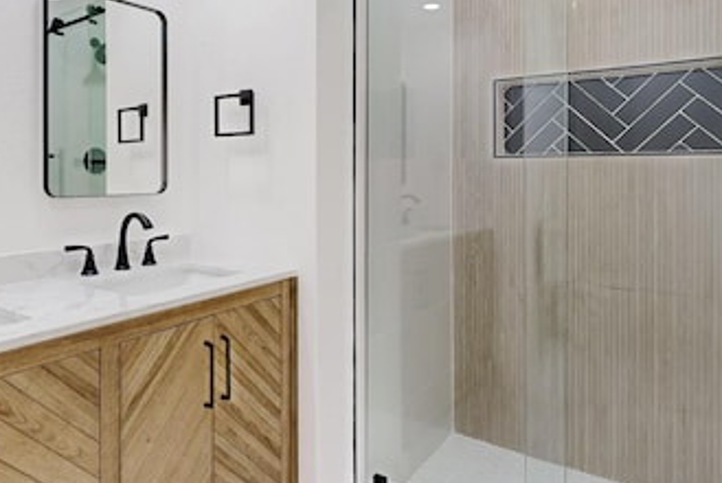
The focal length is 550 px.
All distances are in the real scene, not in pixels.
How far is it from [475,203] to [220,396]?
1266mm

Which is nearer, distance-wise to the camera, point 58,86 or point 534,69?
point 58,86

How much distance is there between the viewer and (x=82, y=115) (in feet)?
5.98

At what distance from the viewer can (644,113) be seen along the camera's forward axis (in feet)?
7.01

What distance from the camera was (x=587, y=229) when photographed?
7.28 ft

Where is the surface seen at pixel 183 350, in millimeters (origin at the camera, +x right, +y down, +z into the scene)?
(-495, 288, 1535)

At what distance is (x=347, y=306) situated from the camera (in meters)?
2.12

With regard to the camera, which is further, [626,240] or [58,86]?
[626,240]

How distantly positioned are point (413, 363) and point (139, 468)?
1.23m

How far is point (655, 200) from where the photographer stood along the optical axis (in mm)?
2151

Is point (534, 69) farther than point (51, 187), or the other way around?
point (534, 69)

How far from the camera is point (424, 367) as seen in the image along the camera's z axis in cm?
245

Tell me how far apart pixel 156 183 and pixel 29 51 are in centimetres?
65

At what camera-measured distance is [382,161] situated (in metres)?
2.19

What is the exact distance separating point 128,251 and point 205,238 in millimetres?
303

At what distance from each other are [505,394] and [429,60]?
1400 millimetres

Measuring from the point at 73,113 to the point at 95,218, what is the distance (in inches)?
14.9

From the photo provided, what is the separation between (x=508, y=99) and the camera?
218cm

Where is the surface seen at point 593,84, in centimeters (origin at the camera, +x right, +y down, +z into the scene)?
(90, -63, 217)

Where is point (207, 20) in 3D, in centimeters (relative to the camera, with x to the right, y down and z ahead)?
(-61, -88, 205)

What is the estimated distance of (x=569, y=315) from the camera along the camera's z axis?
2.18 m
